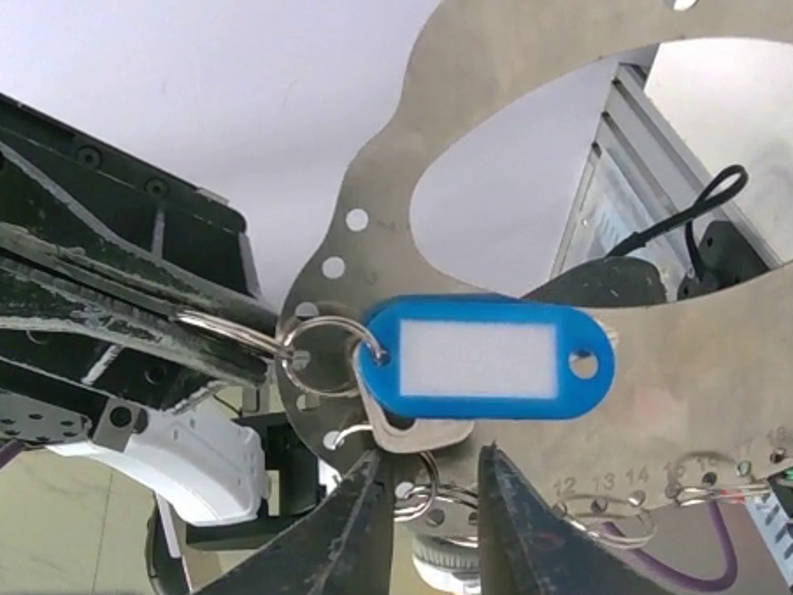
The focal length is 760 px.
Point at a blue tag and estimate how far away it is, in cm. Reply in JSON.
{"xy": [488, 355], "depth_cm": 14.9}
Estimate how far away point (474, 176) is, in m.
0.68
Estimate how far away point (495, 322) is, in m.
0.15
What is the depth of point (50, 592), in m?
2.48
